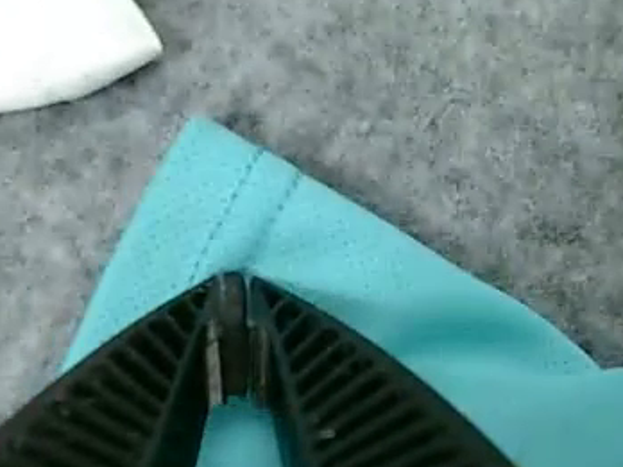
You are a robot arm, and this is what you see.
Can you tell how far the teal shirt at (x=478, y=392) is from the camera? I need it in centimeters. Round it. Looking through the camera, the teal shirt at (x=478, y=392) is about 13 centimeters away.
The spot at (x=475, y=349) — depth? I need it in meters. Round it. The spot at (x=475, y=349) lies at roughly 0.13 meters from the camera.
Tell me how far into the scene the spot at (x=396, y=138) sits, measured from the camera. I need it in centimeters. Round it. The spot at (x=396, y=138) appears at a camera distance of 13 centimeters.
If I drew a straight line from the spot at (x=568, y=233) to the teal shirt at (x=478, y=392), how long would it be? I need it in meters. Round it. The distance separating the spot at (x=568, y=233) and the teal shirt at (x=478, y=392) is roughly 0.03 meters.
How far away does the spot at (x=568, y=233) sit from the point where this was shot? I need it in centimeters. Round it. Looking through the camera, the spot at (x=568, y=233) is about 14 centimeters away.
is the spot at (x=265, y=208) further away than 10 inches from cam no
